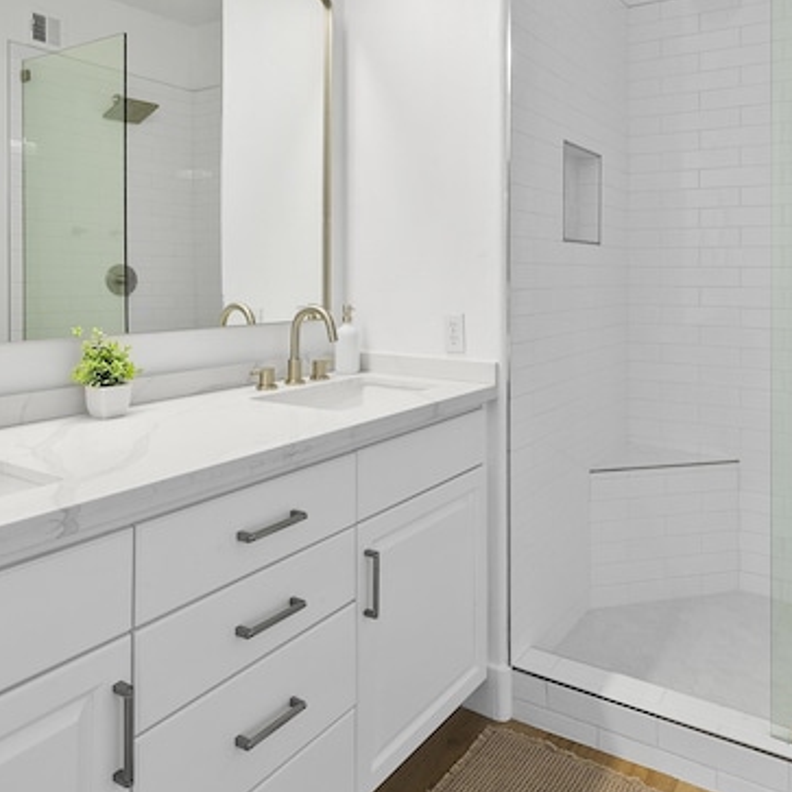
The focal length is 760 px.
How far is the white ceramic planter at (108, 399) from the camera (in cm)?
163.2
